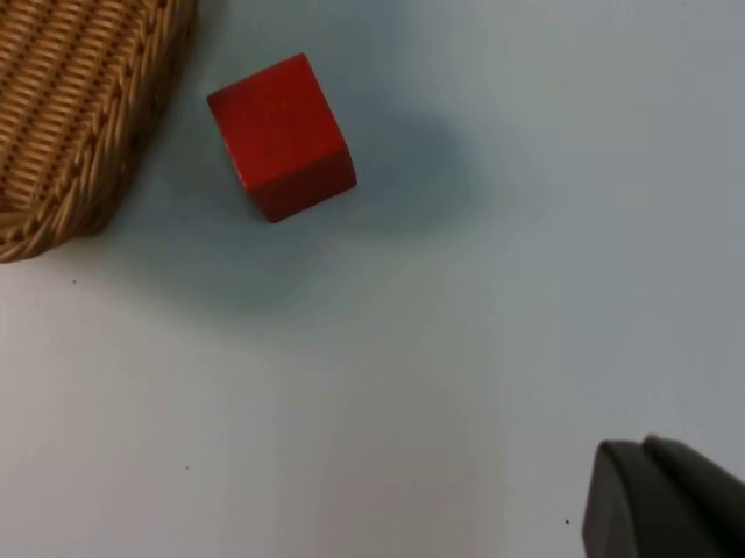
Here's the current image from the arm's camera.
| width across the cube (millimetres) | 48 |
| camera depth of the cube (millimetres) | 307 |
